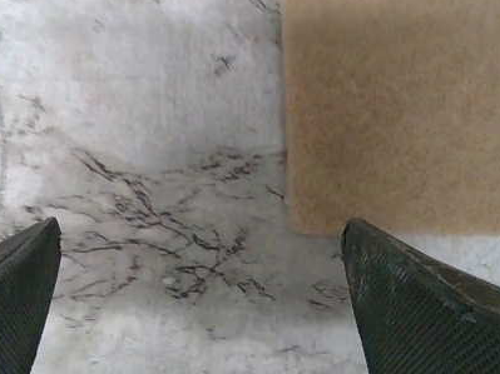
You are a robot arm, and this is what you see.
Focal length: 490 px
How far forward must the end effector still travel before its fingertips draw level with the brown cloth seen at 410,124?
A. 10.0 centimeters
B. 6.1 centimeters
B
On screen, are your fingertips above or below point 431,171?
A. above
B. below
B
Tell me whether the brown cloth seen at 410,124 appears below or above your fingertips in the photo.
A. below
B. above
B
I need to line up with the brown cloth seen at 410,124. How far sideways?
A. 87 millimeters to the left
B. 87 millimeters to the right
B
